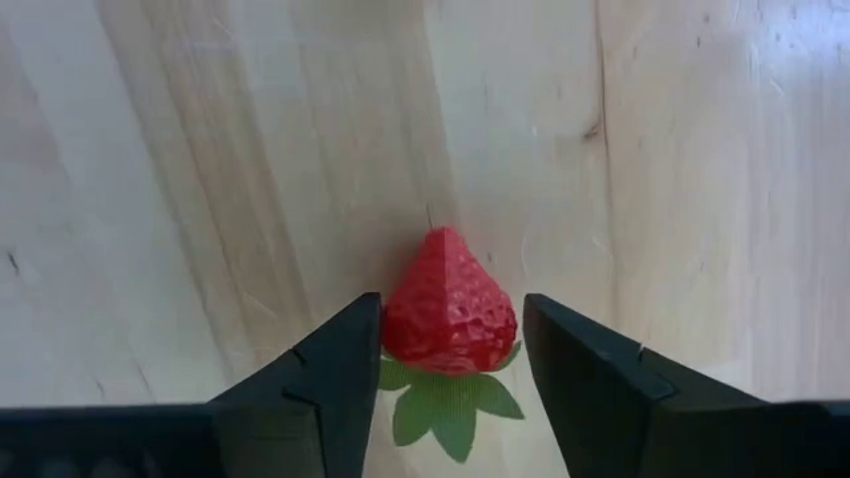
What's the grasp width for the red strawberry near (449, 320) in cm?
3.0 cm
